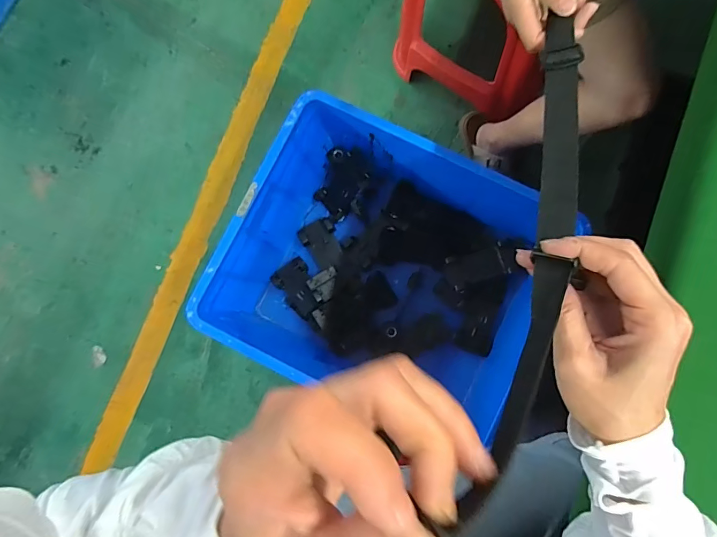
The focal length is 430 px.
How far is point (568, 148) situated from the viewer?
283 mm

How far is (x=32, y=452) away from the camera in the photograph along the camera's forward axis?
1.165m

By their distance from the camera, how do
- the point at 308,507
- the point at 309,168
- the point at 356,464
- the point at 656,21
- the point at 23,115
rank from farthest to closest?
the point at 23,115
the point at 656,21
the point at 309,168
the point at 308,507
the point at 356,464

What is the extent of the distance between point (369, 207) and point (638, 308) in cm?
84.6

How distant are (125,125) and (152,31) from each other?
0.279 meters

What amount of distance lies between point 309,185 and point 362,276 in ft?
0.826

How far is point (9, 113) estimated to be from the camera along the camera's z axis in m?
1.275

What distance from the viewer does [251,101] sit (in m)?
1.174

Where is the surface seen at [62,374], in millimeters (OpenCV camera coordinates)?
(-731, 266, 1162)

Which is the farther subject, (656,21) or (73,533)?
(656,21)

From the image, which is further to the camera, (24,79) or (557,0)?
(24,79)

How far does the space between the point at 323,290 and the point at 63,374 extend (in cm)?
70.5

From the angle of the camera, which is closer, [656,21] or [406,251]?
[406,251]

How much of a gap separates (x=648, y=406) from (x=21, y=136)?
5.034 feet

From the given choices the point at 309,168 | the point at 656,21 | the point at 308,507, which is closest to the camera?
the point at 308,507

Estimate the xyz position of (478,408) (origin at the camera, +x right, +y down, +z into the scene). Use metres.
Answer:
(0.286, 0.330, 0.979)

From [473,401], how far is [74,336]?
39.36 inches

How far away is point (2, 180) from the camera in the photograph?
4.044 ft

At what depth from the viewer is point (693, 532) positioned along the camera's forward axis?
22.9cm

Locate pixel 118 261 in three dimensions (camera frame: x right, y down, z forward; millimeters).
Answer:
(-598, -19, 1157)

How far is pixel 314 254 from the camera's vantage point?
104.3 centimetres

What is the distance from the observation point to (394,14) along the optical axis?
47.40 inches

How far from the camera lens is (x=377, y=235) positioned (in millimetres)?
1031
